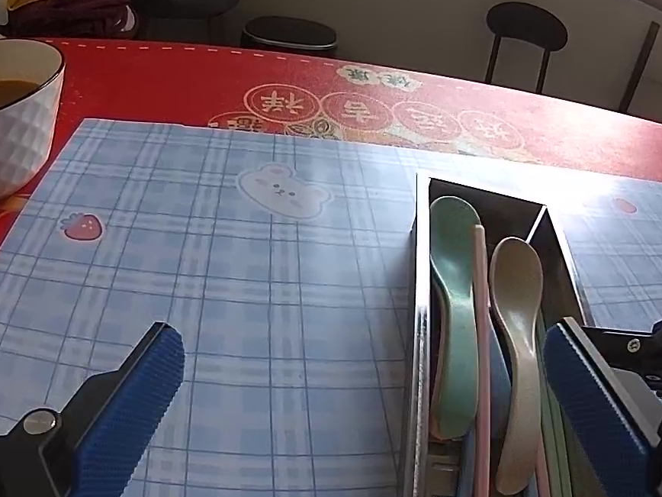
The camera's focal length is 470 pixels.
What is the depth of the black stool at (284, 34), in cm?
110.6
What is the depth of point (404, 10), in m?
1.217
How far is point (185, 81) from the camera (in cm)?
43.6
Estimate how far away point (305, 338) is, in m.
0.222
